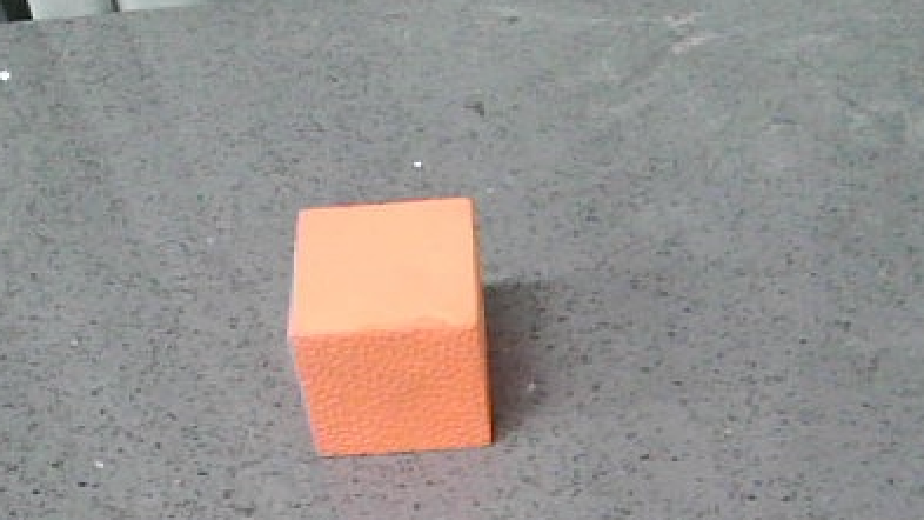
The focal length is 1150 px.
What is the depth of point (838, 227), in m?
0.457
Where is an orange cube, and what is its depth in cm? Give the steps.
Pixel: (386, 307)
Opposite edges: (379, 205), (395, 449)
Size in the image = √((395 − 379)² + (449 − 205)²) = 245 px
True size ≈ 8.2 cm
Depth = focal length × true size ÷ size in the image = 1150 × 8.2 ÷ 245 = 38.5 cm
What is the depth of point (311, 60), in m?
0.560
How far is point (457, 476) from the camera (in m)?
0.390
